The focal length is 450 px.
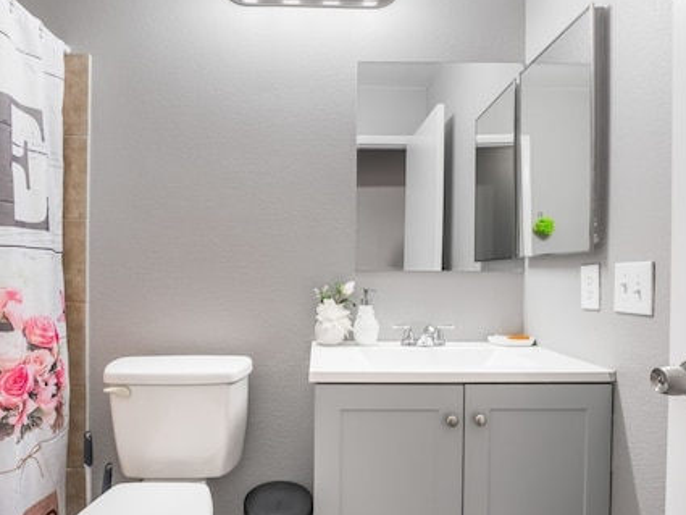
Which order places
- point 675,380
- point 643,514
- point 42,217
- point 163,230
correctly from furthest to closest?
point 163,230 → point 42,217 → point 643,514 → point 675,380

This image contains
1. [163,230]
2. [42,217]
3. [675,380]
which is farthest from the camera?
[163,230]

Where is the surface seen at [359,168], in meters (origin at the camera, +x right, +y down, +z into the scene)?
(0.05, -0.32, 1.70)

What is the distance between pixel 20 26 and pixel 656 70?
66.7 inches

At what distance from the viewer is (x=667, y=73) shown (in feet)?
3.56

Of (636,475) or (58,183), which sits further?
(58,183)

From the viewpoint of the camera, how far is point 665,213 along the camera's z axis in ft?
3.52

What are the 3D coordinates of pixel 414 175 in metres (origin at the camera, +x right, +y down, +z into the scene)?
(0.25, -0.30, 1.71)

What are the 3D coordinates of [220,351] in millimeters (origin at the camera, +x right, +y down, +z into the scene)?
(-455, 347, 1623)

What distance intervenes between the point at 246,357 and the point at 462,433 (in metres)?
0.77

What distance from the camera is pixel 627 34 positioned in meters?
1.23

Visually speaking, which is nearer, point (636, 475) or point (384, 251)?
point (636, 475)

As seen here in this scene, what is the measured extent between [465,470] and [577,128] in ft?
3.25

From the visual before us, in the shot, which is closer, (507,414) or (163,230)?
(507,414)

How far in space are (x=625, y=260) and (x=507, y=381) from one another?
16.5 inches

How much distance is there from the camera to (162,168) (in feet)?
5.39

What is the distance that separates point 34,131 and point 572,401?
171 centimetres

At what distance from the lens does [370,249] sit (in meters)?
1.70

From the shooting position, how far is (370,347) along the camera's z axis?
1.58m

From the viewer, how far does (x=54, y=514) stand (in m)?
1.39

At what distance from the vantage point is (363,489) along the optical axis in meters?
1.16

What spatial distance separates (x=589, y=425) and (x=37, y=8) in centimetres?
226

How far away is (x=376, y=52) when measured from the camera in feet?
5.70
